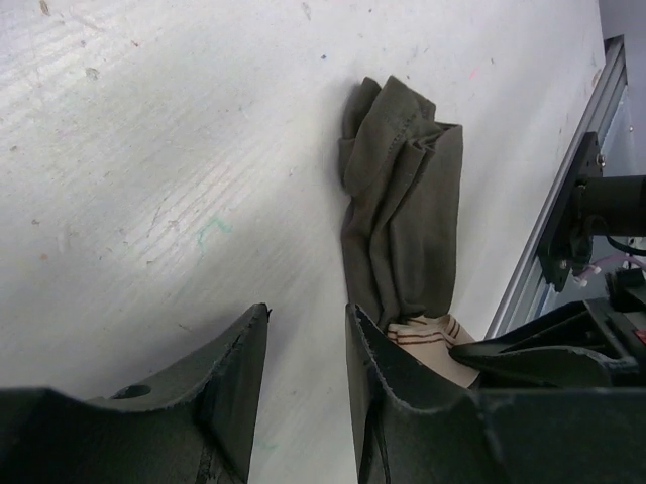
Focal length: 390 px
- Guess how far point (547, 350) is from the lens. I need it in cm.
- about 16.6 centimeters
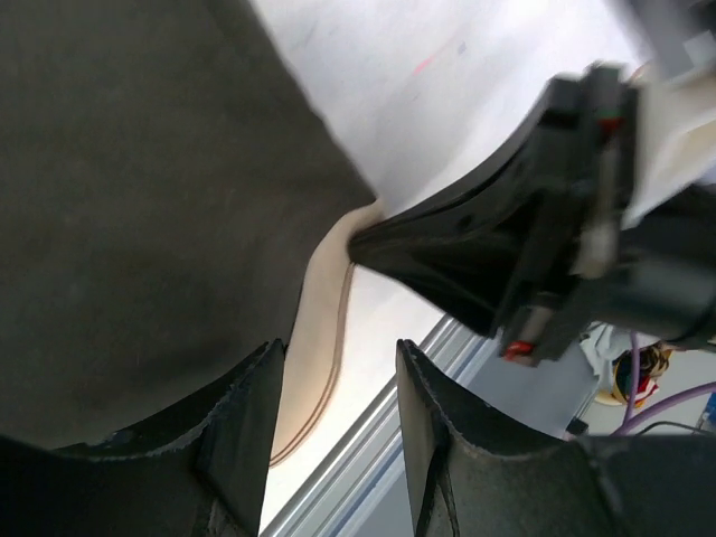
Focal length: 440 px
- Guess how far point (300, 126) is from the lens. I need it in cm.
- about 18.1 centimeters
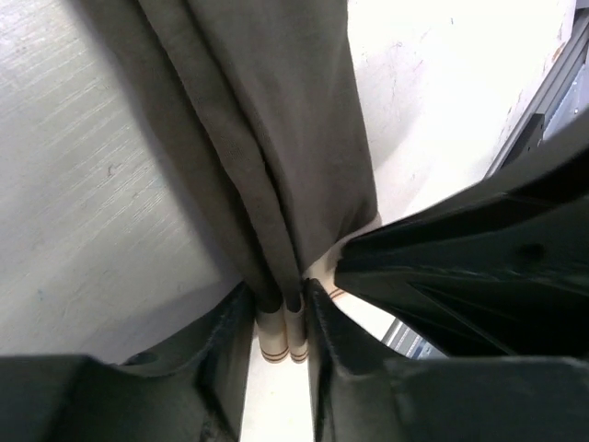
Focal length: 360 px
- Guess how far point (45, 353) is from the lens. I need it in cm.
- about 10.1 centimeters
